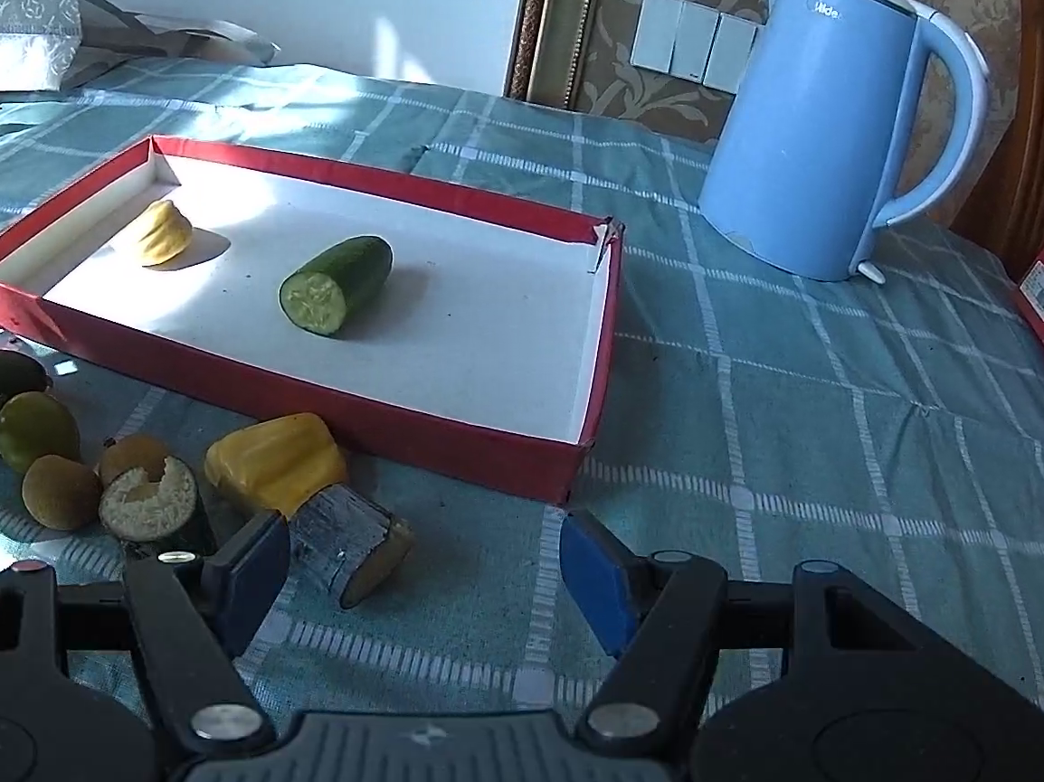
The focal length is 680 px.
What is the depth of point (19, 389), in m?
0.252
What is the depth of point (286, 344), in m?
0.320
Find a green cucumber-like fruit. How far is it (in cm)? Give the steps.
Location: (344, 276)
Endpoints: (316, 256), (362, 308)
Span in the image = √((362 − 316)² + (308 − 256)²) = 69 px
Real span ≈ 3.3 cm
Depth = focal length × real span / span in the image = 680 × 3.3 / 69 = 32.5 cm
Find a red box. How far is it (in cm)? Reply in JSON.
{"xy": [82, 325], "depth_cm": 27.5}
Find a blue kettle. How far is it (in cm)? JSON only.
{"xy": [806, 161], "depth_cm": 42.3}
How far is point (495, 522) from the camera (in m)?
0.256
